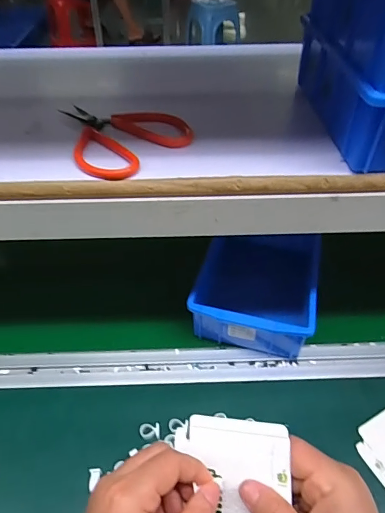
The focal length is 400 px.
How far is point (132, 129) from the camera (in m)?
0.335
